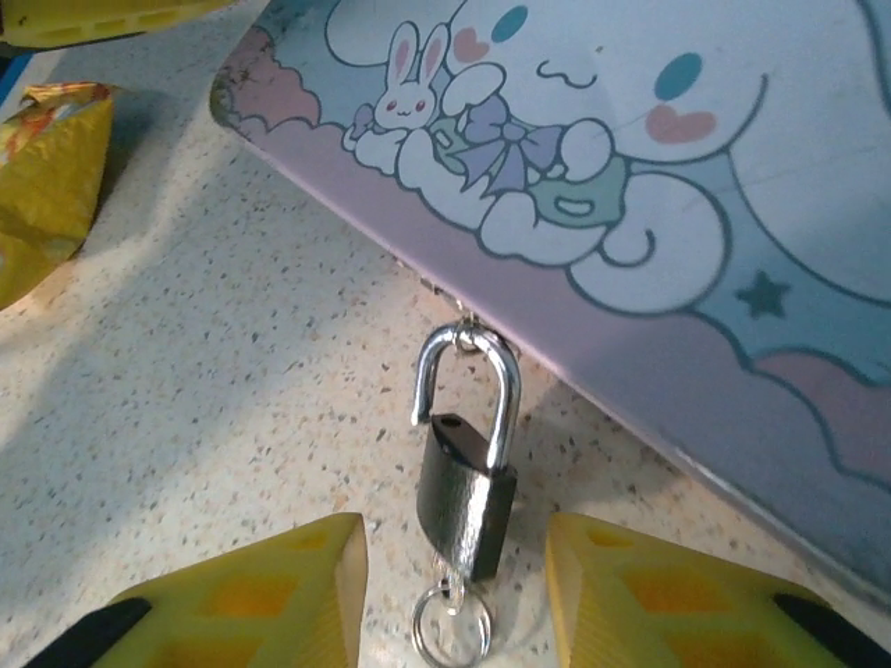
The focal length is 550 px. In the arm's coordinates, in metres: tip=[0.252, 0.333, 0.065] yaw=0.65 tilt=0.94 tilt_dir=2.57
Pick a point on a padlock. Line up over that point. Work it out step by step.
Padlock: pixel (468, 476)
Spot straight below the gripper: (519, 547)
Offset right in the picture: about -0.008 m
Offset up in the picture: about 0.015 m
Picture right, in the arm's axes = (cos(yaw), sin(yaw)) = (cos(0.65), sin(0.65)) = (0.796, 0.605)
Picture up, in the arm's axes = (-sin(yaw), cos(yaw)) = (-0.605, 0.796)
Move = offset right * picture right + offset up * picture up = -0.008 * (0.796, 0.605) + 0.015 * (-0.605, 0.796) = (-0.015, 0.007) m
Goal = tip + move = (0.252, 0.333) + (-0.015, 0.007) = (0.237, 0.340) m
Distance to move = sqrt((-0.015)^2 + 0.007^2) = 0.017 m
Lined up before moving (within 0.02 m)? 0.017 < 0.02, so yes
